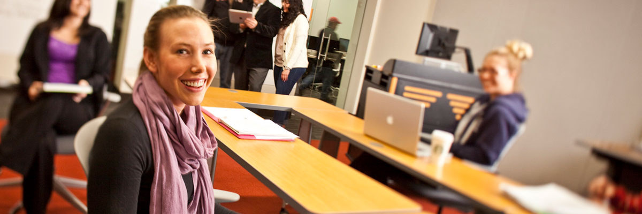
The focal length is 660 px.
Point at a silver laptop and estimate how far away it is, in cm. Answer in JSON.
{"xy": [395, 121], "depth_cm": 298.3}
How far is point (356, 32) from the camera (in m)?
3.262
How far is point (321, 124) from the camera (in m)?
3.440
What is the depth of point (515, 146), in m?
2.563
